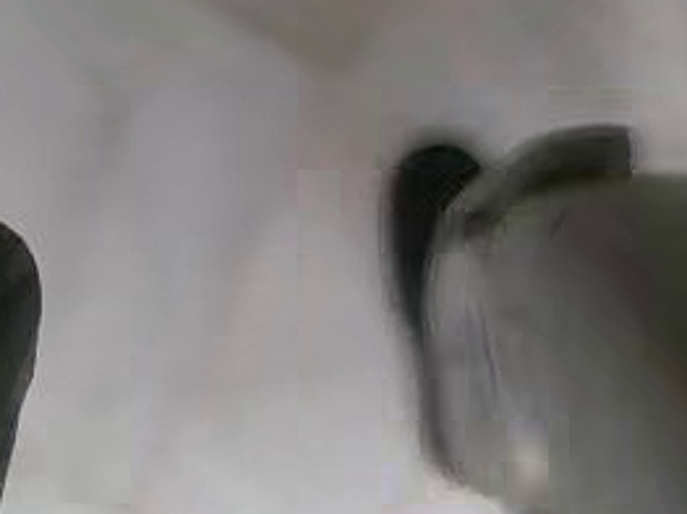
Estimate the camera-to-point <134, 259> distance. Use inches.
23.6
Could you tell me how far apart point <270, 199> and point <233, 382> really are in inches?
4.2
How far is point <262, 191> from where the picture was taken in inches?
23.4
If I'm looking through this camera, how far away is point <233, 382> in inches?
24.0
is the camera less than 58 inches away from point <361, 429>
Yep.
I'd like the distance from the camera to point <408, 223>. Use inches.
23.3
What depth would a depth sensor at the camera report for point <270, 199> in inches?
23.4
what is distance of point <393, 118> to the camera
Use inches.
23.3
